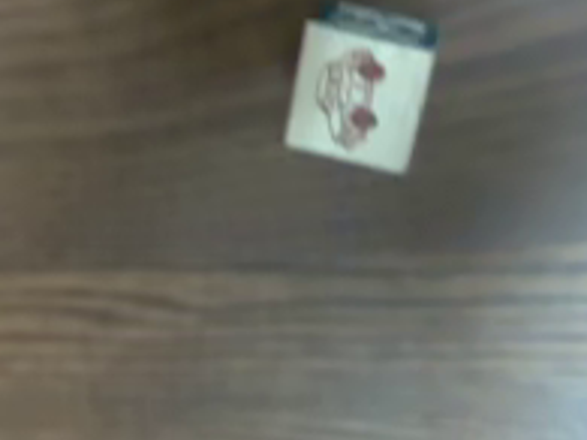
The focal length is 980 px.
From the lens, the spot at column 395, row 31 is about 23 centimeters away.
From the lens, the spot at column 263, row 28 is about 25 centimeters away.
From the lens, the spot at column 167, row 73 is about 26 centimeters away.
From the lens, the spot at column 170, row 348 is about 30 centimeters away.
From the lens, the spot at column 534, row 363 is about 27 centimeters away.
From the lens, the spot at column 176, row 34 is about 26 centimeters away.
